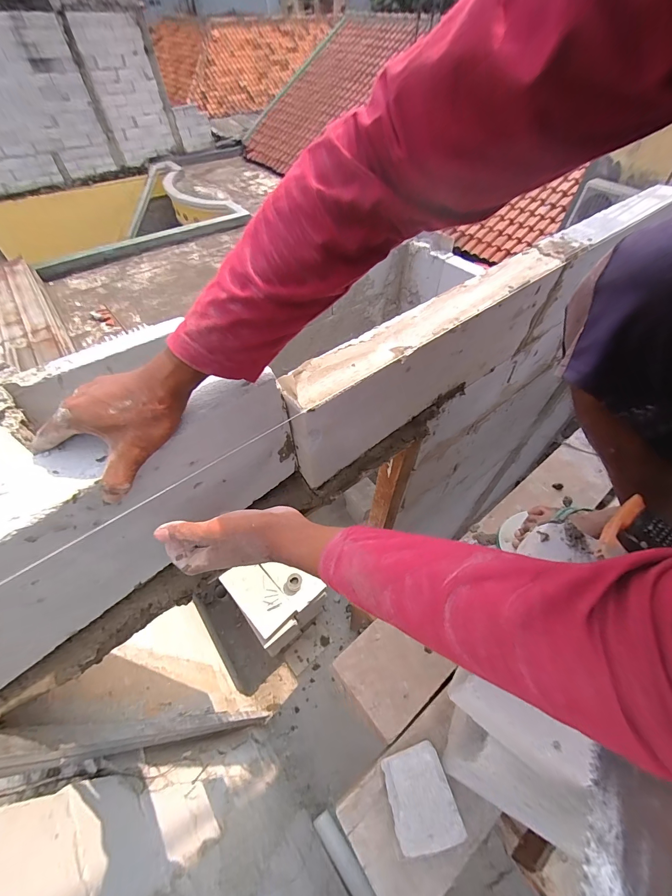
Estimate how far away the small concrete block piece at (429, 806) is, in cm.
36.9
